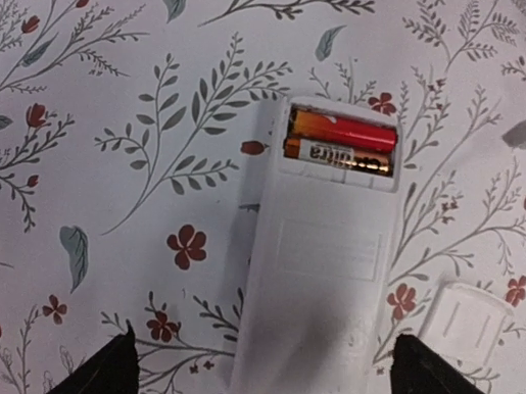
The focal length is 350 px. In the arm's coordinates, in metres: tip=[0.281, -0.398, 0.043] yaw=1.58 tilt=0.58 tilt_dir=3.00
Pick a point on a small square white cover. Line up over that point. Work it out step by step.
Small square white cover: at (463, 326)
Spot straight below the gripper: (258, 331)
Error right in the image ≈ 0.101 m
Error up in the image ≈ -0.014 m
Image right, in the arm's axes = (cos(yaw), sin(yaw)) = (cos(1.58), sin(1.58)) = (-0.009, 1.000)
Image up, in the arm's axes = (-sin(yaw), cos(yaw)) = (-1.000, -0.009)
Move = error right · image right + error up · image up = 0.101 · (-0.009, 1.000) + (-0.014) · (-1.000, -0.009) = (0.013, 0.101) m
New position = tip + move = (0.281, -0.398) + (0.013, 0.101) = (0.294, -0.297) m
Distance to move = √(0.013² + 0.101²) = 0.102 m
Lined up to begin with (within 0.02 m)? 0.102 ≥ 0.02, so no
